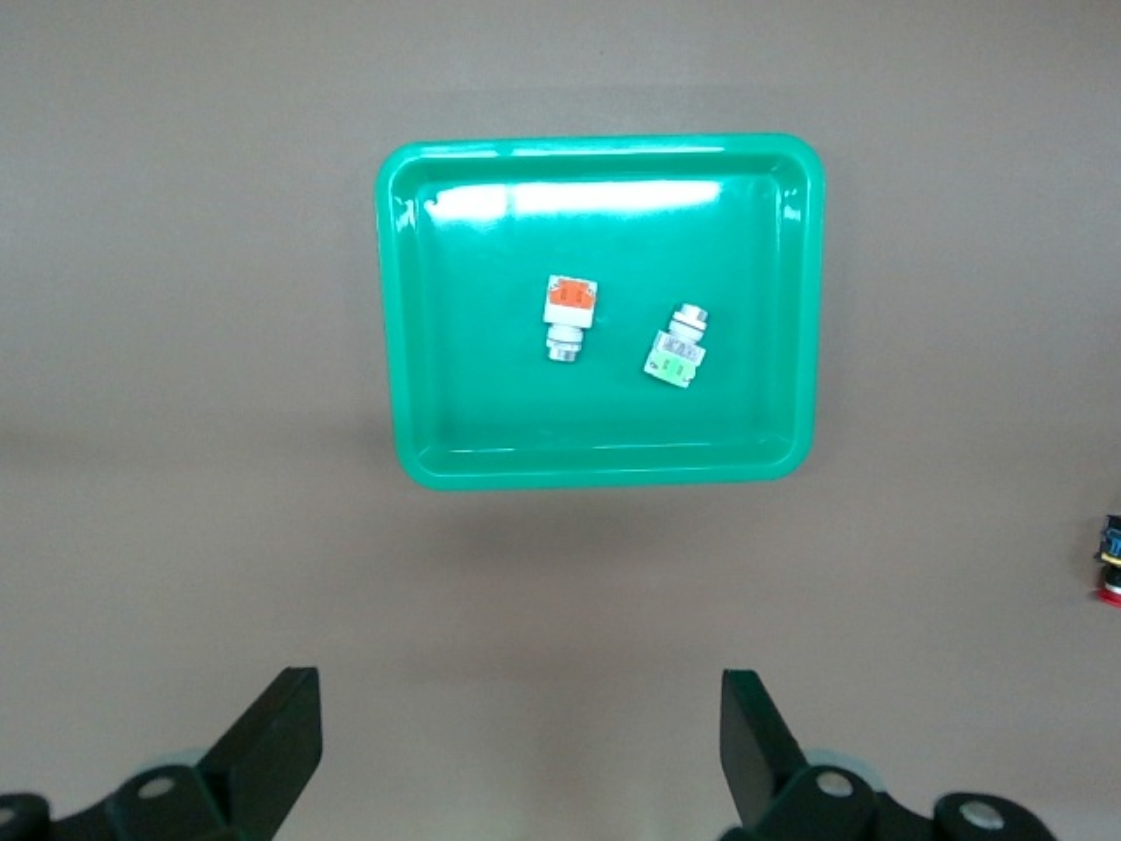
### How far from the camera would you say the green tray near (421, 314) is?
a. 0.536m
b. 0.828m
a

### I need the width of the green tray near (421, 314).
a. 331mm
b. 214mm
a

